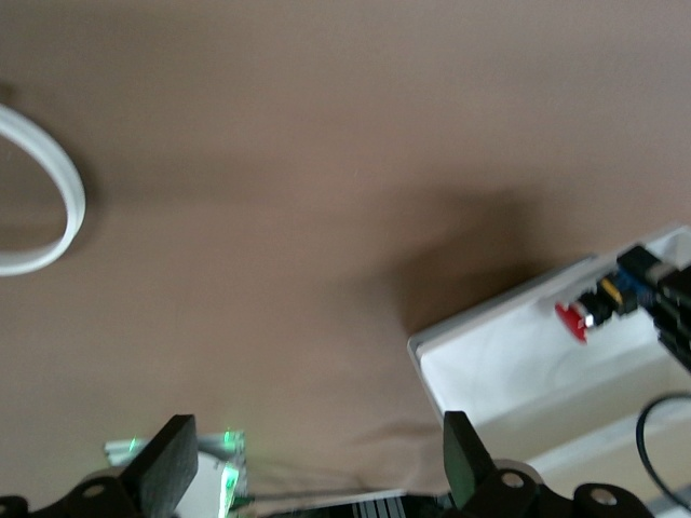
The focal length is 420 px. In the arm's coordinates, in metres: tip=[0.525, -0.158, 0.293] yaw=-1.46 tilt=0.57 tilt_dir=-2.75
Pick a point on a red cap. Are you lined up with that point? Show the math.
Red cap: pixel (569, 315)
Going straight down, the gripper lands at: (282, 148)
Error right in the image ≈ 0.228 m
Error up in the image ≈ -0.107 m
Image right, in the arm's axes = (cos(yaw), sin(yaw)) = (cos(-1.46), sin(-1.46)) = (0.111, -0.994)
Image up, in the arm's axes = (-sin(yaw), cos(yaw)) = (0.994, 0.111)
Move = error right × image right + error up × image up = 0.228 × (0.111, -0.994) + (-0.107) × (0.994, 0.111) = (-0.081, -0.239) m
New position = tip + move = (0.525, -0.158) + (-0.081, -0.239) = (0.444, -0.397) m
Distance to move = √((-0.081)² + (-0.239)²) = 0.252 m
Lined up (within 0.02 m)? 0.252 ≥ 0.02, so no
